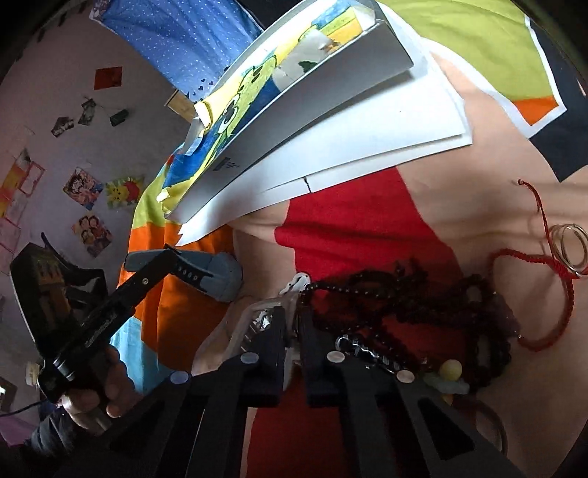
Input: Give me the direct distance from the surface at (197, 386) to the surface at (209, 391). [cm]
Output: 0.5 cm
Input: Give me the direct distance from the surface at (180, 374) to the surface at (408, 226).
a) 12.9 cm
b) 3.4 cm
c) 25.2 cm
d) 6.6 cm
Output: a)
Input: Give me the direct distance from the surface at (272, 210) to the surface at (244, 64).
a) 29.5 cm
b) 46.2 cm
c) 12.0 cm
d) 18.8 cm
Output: a)
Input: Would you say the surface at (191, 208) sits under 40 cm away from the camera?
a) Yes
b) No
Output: a)
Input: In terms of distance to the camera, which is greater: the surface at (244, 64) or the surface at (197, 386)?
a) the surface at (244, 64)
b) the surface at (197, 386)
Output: a)
